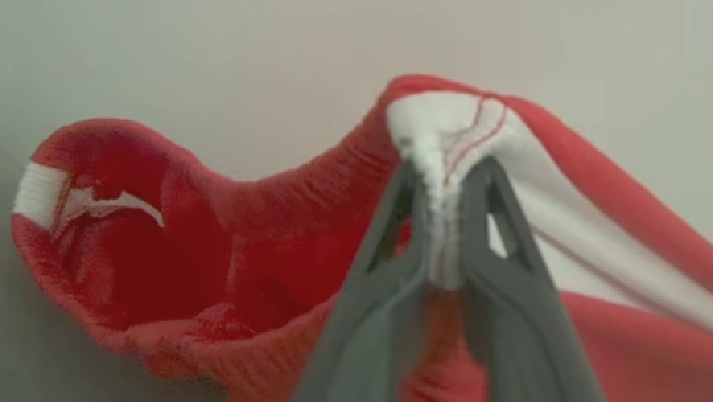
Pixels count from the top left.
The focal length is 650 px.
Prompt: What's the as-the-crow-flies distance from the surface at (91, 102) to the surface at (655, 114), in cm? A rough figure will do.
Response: 39

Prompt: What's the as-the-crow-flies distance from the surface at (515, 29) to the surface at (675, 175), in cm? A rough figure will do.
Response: 20

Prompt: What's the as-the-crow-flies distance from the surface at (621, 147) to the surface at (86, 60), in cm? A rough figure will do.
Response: 37

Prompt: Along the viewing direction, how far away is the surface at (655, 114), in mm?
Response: 466

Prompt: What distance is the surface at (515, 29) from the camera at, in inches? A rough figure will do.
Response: 16

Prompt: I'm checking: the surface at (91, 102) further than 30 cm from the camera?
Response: Yes

